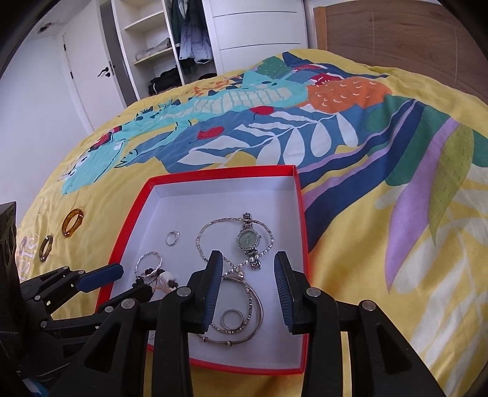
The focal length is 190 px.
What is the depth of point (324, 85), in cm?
42.4
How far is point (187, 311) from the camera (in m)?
0.069
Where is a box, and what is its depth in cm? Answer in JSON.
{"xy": [183, 202], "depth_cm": 25.4}
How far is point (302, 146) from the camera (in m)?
0.290
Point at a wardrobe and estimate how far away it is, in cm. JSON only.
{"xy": [236, 47], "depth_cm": 100.3}
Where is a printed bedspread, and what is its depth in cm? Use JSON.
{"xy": [389, 149], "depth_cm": 22.7}
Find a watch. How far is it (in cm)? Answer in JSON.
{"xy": [248, 239], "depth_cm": 19.1}
